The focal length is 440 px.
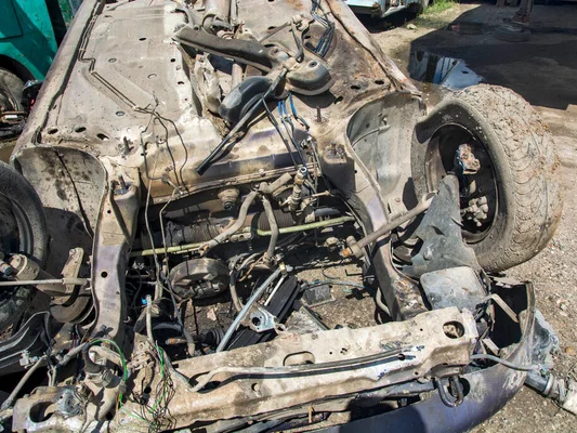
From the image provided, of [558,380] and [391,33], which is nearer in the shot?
[558,380]

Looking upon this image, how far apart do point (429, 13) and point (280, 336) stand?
9164 millimetres

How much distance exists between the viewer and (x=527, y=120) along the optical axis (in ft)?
7.76

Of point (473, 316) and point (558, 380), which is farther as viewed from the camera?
point (558, 380)

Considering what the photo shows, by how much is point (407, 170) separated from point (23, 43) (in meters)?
5.28

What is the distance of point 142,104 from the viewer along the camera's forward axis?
10.3 ft

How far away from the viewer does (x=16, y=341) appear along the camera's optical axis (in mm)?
2041

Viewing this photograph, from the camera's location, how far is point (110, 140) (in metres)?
2.86

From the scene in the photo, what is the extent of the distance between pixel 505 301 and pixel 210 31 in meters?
3.10

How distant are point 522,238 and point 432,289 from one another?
0.58m

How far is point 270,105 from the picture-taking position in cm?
299

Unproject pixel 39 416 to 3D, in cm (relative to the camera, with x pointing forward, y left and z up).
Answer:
(171, 96, -77)

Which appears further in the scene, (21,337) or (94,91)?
(94,91)

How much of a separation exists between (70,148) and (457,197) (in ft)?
7.69

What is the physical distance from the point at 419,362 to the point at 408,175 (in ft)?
5.98

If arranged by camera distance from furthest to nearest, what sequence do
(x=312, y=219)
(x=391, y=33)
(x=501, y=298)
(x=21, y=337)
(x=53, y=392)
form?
(x=391, y=33) → (x=312, y=219) → (x=501, y=298) → (x=21, y=337) → (x=53, y=392)

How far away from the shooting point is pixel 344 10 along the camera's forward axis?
13.8 feet

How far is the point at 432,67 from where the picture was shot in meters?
6.77

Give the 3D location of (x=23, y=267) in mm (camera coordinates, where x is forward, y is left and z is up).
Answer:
(2342, 1398, -271)

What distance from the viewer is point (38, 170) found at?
280cm

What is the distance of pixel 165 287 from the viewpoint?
2.75 m

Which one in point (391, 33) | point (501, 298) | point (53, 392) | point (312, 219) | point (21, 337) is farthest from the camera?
point (391, 33)

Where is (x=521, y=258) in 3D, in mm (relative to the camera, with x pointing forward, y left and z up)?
(2394, -1270, -228)
